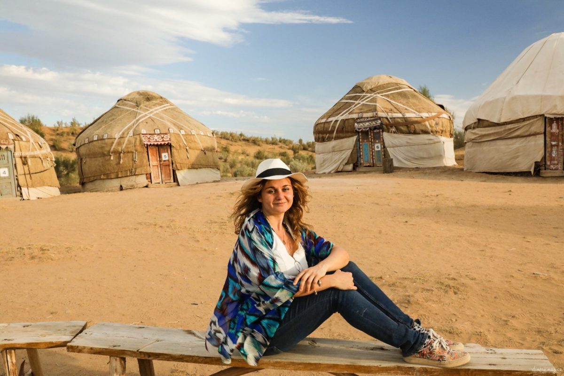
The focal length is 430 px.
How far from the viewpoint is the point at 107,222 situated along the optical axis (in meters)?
7.31

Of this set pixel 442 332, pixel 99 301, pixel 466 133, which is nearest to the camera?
pixel 442 332

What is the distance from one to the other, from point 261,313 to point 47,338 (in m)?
1.14

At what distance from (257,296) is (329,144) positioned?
1613 centimetres

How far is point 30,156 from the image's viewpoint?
44.3 ft

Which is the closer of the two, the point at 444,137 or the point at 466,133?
the point at 466,133

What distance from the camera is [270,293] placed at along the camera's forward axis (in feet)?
5.88

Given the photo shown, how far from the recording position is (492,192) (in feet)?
30.2

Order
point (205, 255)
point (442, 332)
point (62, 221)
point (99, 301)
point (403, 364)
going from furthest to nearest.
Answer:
1. point (62, 221)
2. point (205, 255)
3. point (99, 301)
4. point (442, 332)
5. point (403, 364)

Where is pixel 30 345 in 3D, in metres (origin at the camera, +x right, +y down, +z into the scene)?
(-1.24, 0.77, 2.11)

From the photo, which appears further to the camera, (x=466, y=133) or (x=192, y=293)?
(x=466, y=133)

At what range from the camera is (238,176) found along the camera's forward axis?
813 inches

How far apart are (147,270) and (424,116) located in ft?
46.2

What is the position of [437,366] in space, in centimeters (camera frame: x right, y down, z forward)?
(64, 74, 177)

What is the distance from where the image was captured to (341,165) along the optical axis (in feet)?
56.4

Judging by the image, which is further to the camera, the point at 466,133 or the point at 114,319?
the point at 466,133

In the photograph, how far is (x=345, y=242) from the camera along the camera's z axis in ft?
17.6

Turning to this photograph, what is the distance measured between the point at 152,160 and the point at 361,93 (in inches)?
351

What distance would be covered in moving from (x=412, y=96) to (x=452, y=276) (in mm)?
14707

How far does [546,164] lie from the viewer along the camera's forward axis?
468 inches

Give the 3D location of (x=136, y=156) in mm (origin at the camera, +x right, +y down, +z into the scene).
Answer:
(-4932, -1076, 14539)

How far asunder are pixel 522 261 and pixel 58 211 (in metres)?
8.54

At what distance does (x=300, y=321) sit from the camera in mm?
1825
